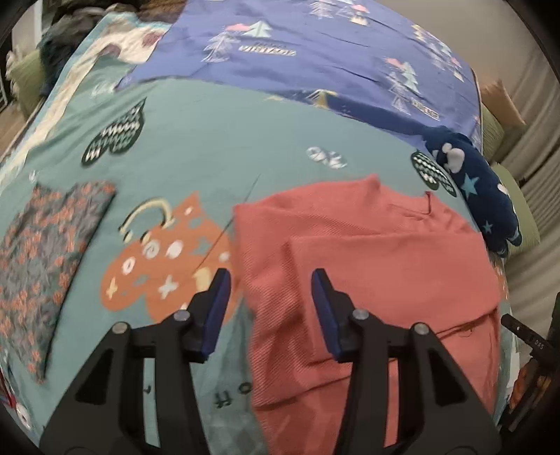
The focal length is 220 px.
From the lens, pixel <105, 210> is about 21.0 centimetres away.
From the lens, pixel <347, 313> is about 7.7 centimetres away.
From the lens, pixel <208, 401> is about 10.0 centimetres away.
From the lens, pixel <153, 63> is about 42.4 centimetres away.
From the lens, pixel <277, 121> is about 26.2 centimetres away.
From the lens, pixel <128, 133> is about 26.9 centimetres away.
